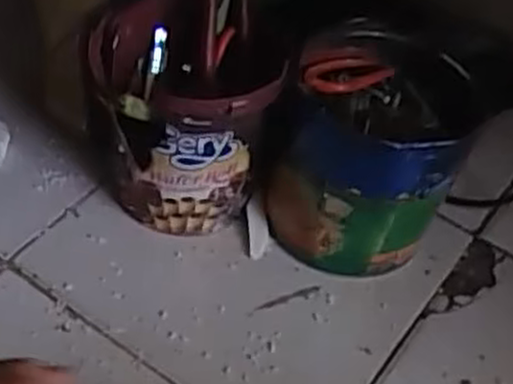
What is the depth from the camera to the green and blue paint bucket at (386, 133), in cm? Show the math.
Edge pixels: (410, 37), (321, 271)
Physical size parallel to the image plane ≈ 21.2 cm
Apparent size = √((410 − 321)² + (271 − 37)²) = 250 px
Focal length ≈ 760 px
Depth = focal length × physical size / apparent size = 760 × 21.2 / 250 = 64.4 cm
